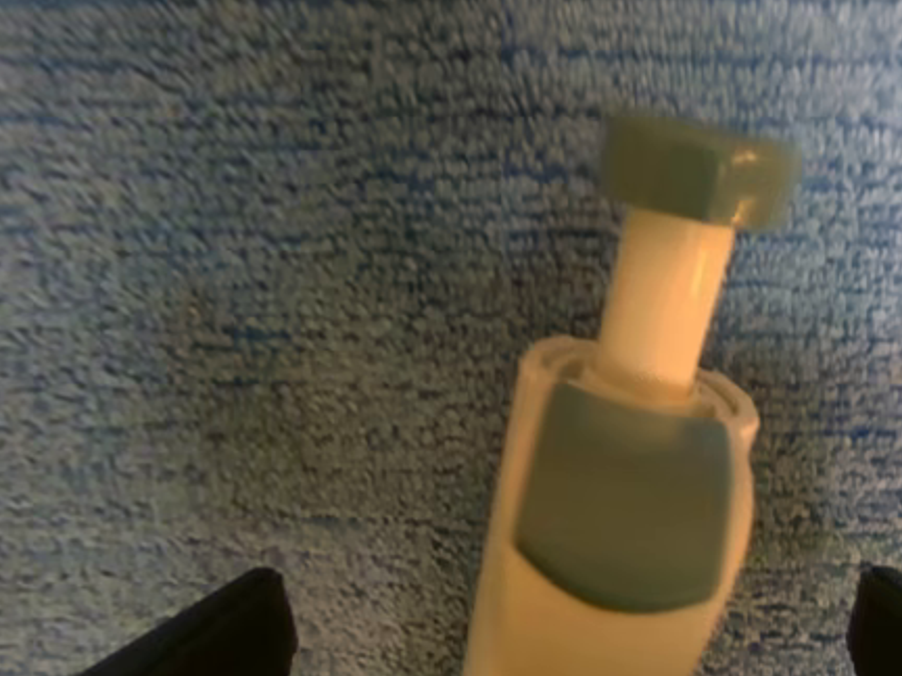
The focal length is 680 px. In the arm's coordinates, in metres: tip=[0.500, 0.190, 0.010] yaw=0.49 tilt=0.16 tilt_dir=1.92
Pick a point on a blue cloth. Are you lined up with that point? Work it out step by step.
Blue cloth: pixel (153, 297)
Spot straight below the gripper: (556, 612)
Offset right in the image: about -0.064 m
Offset up in the image: about 0.042 m
Image right, in the arm's axes = (cos(yaw), sin(yaw)) = (cos(0.49), sin(0.49)) = (0.882, 0.471)
Image up, in the arm's axes = (-sin(yaw), cos(yaw)) = (-0.471, 0.882)
Move = offset right * image right + offset up * image up = -0.064 * (0.882, 0.471) + 0.042 * (-0.471, 0.882) = (-0.076, 0.007) m
Target = tip + move = (0.500, 0.190) + (-0.076, 0.007) = (0.424, 0.197) m
Distance to move = sqrt((-0.076)^2 + 0.007^2) = 0.076 m
Lined up (within 0.02 m)? 0.076 >= 0.02, so no
